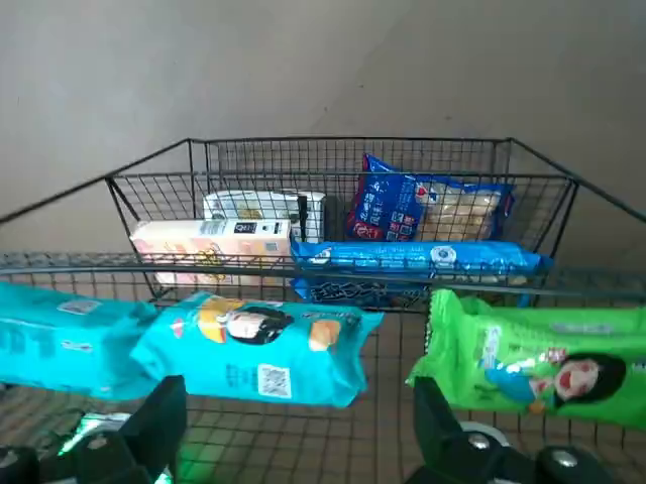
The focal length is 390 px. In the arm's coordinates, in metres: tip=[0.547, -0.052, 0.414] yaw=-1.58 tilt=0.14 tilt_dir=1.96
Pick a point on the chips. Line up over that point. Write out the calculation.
Chips: at (252, 342)
Going straight down, the gripper lands at: (307, 366)
Error right in the image ≈ -0.026 m
Error up in the image ≈ 0.007 m
Image right, in the arm's axes = (cos(yaw), sin(yaw)) = (cos(-1.58), sin(-1.58)) = (-0.009, -1.000)
Image up, in the arm's axes = (-sin(yaw), cos(yaw)) = (1.000, -0.009)
Move = error right × image right + error up × image up = -0.026 × (-0.009, -1.000) + 0.007 × (1.000, -0.009) = (0.007, 0.026) m
Target = tip + move = (0.547, -0.052) + (0.007, 0.026) = (0.554, -0.026) m
Distance to move = √(0.007² + 0.026²) = 0.027 m
Already lined up (within 0.02 m)? 0.027 ≥ 0.02, so no
